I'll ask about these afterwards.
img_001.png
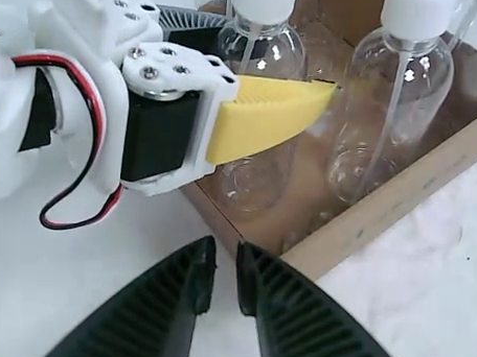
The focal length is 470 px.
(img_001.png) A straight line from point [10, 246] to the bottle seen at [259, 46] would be 18.7 cm long.
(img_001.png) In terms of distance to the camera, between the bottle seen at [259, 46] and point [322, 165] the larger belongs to point [322, 165].
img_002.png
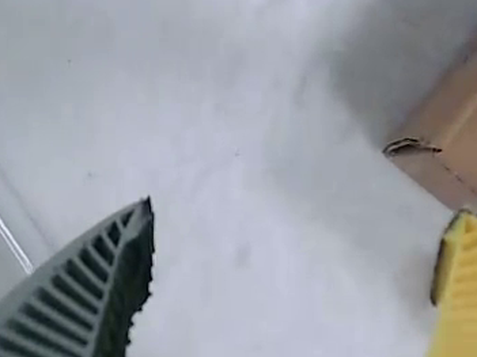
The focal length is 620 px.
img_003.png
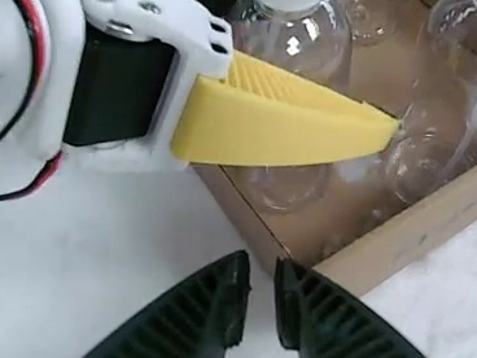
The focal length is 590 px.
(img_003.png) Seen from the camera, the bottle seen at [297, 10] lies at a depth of 16.7 cm.
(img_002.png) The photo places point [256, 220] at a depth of 21.6 cm.
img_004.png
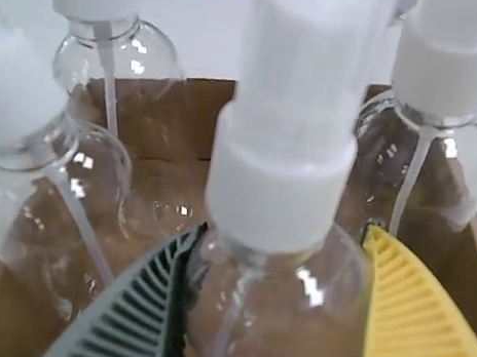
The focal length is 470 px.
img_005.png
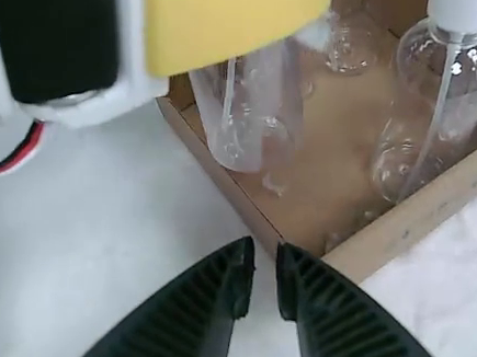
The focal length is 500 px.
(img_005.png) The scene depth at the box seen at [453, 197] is 23.4 cm.
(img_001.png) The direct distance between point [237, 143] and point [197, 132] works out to 1.4 cm.
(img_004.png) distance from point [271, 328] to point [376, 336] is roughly 1.9 cm
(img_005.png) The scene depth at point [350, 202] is 26.4 cm.
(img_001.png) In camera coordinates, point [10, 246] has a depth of 27.1 cm.
